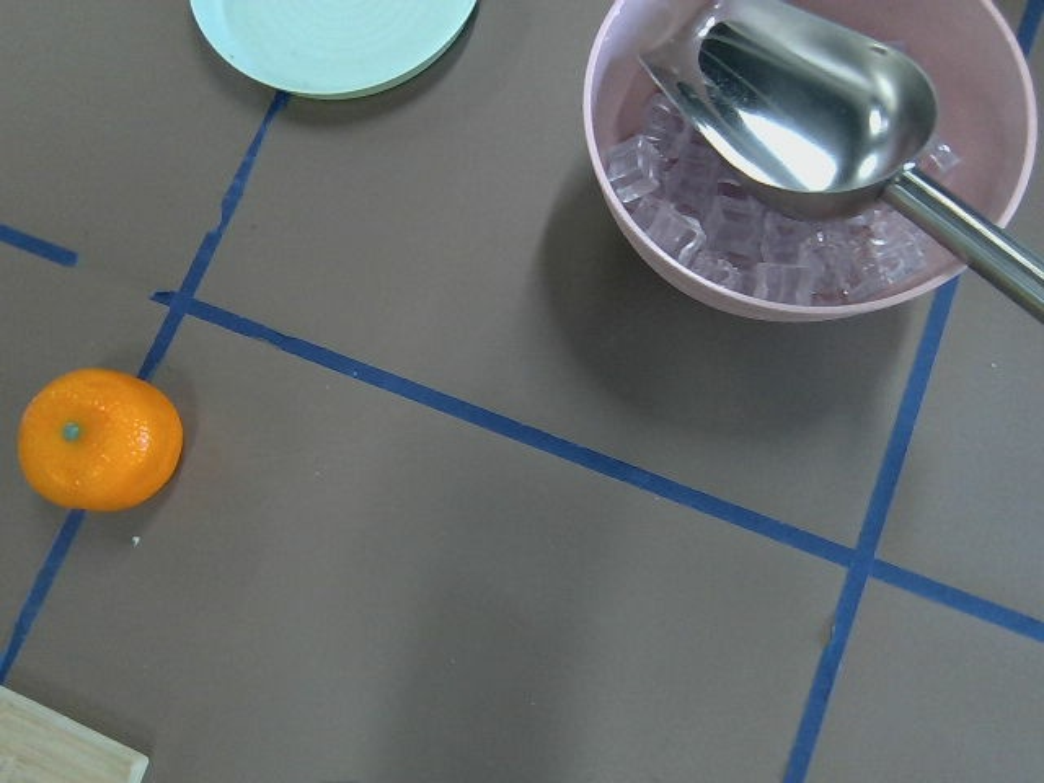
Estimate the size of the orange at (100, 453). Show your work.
True span ≈ 7.1 cm
Edges: (100, 369), (100, 509)
Apparent span = 509 - 369 = 140 px
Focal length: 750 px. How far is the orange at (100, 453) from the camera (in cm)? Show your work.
Distance from the camera = focal length × true span / apparent span = 750 × 7.1 / 140 = 38.0 cm
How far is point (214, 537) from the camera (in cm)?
41.0
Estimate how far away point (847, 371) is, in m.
0.406
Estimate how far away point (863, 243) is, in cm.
36.5
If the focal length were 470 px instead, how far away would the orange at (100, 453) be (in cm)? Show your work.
Distance from the camera = focal length × true span / apparent span = 470 × 7.1 / 140 = 23.8 cm
